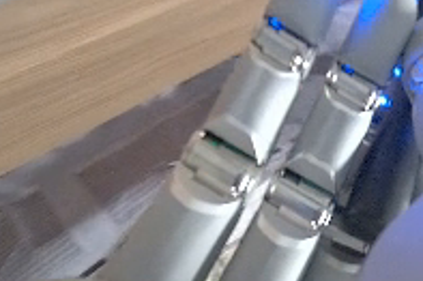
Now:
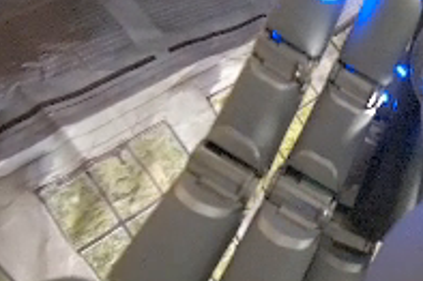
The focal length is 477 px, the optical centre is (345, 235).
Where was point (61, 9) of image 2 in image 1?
[202, 111]
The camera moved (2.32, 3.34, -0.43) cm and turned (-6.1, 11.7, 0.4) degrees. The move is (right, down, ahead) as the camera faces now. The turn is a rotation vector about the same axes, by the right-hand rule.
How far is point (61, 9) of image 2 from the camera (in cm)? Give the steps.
In image 1: (202, 111)
Lens distortion: small, but non-square pixels can throw off triangulation
Depth ≈ 56.0 cm
